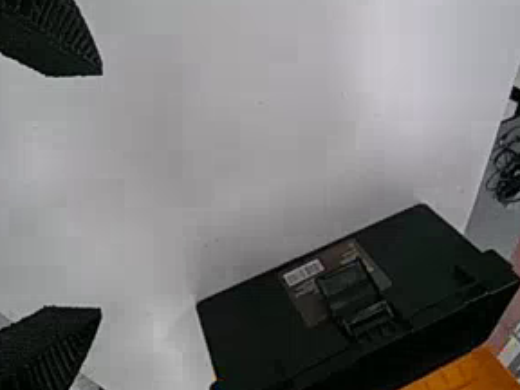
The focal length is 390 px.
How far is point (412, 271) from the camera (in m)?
0.445
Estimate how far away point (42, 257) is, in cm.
34.8
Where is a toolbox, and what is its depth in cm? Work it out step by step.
Location: (271, 333)
Opposite edges: (218, 381), (499, 256)
Span in the image = sqrt((499 - 218)^2 + (381 - 256)^2) = 308 px
Actual span ≈ 33.2 cm
Depth = focal length * actual span / span in the image = 390 * 33.2 / 308 = 42.0 cm
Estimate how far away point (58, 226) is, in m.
0.333
